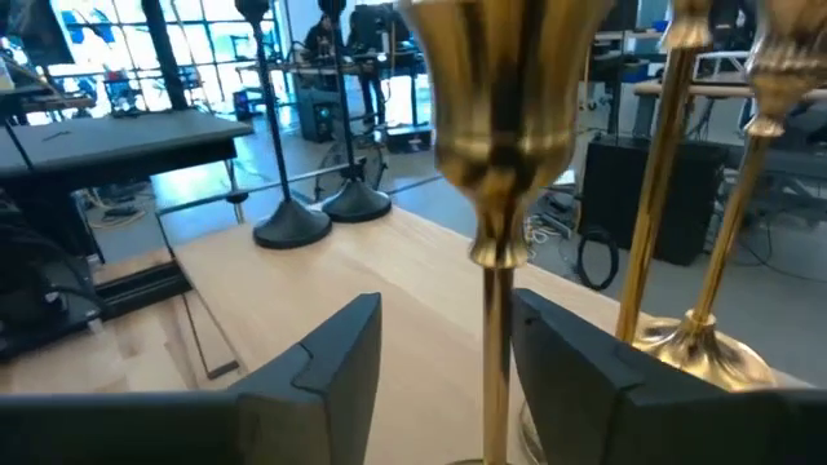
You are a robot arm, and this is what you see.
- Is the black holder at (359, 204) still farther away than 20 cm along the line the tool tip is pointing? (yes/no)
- yes
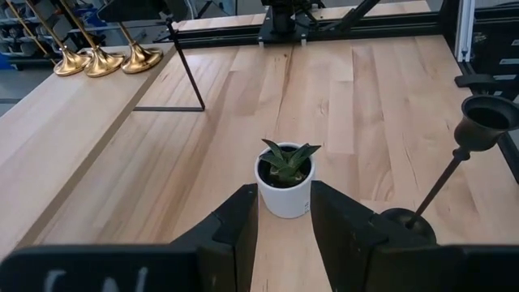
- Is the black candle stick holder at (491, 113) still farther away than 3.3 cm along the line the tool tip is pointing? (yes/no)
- yes
